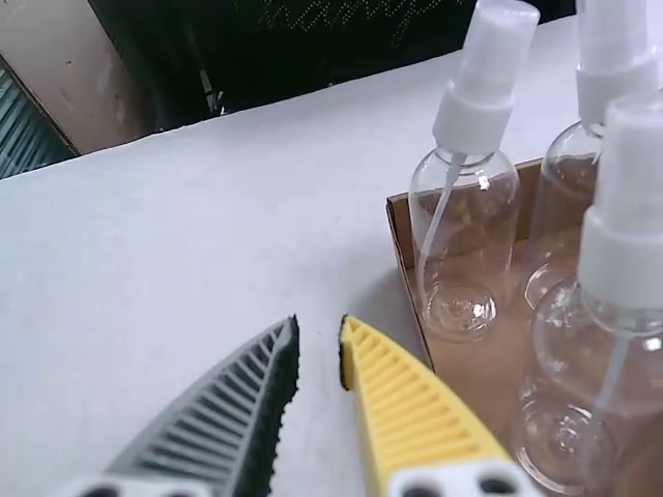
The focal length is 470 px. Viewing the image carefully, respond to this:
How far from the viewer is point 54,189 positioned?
15.36 inches

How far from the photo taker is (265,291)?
0.272 metres

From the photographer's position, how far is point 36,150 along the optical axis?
3.005 feet

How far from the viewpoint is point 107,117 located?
1003 millimetres

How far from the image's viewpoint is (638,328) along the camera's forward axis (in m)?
0.103

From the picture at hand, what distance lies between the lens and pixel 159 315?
0.907 ft

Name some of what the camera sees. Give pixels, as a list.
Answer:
- box [404,233]

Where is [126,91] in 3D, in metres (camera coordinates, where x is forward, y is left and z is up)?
(1.120, 0.493, 0.378)

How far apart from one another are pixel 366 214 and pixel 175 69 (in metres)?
1.434

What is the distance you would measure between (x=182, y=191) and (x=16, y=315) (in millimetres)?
135

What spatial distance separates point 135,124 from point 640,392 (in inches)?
46.69

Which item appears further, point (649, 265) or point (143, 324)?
point (143, 324)

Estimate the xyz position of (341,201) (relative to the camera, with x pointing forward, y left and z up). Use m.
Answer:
(0.309, -0.005, 0.032)

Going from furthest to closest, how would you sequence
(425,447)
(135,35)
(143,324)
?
(135,35)
(143,324)
(425,447)

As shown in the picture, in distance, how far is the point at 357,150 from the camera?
34.1cm

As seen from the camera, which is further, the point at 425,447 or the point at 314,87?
the point at 314,87

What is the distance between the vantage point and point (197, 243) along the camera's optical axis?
311mm

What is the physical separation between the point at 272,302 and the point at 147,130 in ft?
3.481
